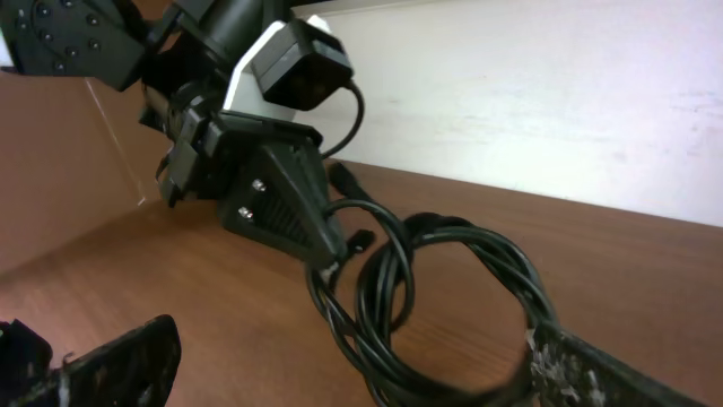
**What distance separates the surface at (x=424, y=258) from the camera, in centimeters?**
61 cm

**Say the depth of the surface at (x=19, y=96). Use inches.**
28 in

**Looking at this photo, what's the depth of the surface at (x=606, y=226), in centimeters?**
61 cm

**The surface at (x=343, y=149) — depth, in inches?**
40 in

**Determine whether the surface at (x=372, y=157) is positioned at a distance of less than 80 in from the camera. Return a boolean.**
true

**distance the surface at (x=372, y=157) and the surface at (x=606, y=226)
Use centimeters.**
54 cm

